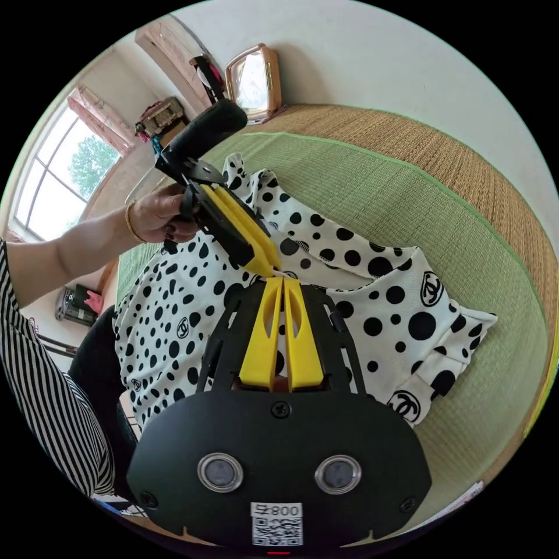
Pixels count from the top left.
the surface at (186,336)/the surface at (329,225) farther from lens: the surface at (186,336)
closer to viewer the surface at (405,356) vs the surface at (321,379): the surface at (321,379)
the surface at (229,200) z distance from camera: 15.1 cm
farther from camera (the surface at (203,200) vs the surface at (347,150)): the surface at (347,150)
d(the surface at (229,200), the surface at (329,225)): 11.3 cm
